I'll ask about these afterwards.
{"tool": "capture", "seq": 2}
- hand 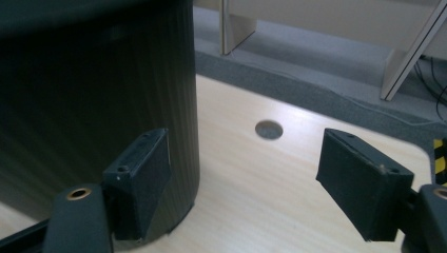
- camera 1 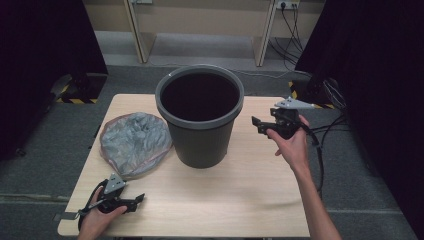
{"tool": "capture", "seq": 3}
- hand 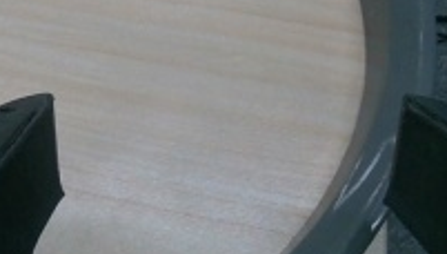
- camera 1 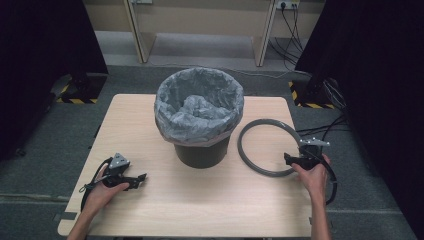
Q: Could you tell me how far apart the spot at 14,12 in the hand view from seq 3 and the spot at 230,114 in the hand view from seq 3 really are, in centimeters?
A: 8.1
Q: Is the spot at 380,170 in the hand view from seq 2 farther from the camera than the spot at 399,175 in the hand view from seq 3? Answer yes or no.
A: No
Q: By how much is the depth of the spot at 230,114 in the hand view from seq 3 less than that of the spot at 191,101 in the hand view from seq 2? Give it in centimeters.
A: 5.4
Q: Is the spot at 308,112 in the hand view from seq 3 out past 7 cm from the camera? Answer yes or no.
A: Yes
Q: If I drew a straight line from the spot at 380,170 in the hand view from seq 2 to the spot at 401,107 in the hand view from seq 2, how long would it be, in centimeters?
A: 171.9
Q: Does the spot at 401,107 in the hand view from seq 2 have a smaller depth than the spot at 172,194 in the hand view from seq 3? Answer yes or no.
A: No
